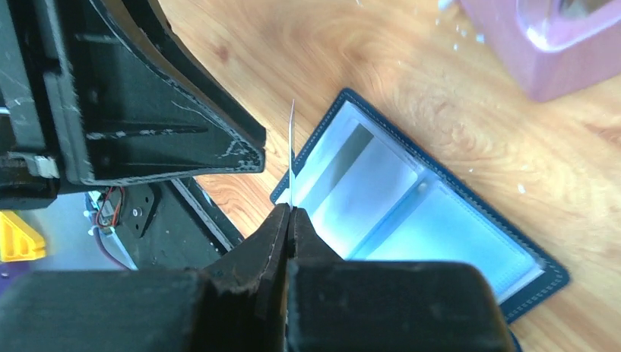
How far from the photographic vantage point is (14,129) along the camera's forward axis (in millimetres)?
125

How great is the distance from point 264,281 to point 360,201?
141 mm

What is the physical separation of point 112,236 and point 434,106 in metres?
0.407

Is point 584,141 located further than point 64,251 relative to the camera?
No

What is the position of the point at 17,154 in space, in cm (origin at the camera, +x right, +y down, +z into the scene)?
(-11.7, -0.9, 12.7)

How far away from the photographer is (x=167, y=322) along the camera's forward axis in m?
0.030

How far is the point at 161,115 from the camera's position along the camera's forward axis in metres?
0.149

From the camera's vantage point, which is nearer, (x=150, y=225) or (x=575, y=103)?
(x=575, y=103)

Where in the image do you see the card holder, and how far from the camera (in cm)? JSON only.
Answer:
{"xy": [441, 243], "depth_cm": 17.8}

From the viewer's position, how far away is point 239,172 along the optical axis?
0.171 metres

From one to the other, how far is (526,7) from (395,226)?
12.4 centimetres

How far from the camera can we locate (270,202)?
26.0cm

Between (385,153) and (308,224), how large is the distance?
91 mm

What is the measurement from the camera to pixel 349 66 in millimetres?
212

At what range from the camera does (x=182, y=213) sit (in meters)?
0.327

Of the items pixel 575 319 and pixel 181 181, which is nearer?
pixel 575 319

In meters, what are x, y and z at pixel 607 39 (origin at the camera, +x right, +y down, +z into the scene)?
(0.094, -0.043, 0.104)

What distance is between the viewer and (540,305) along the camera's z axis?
165 mm
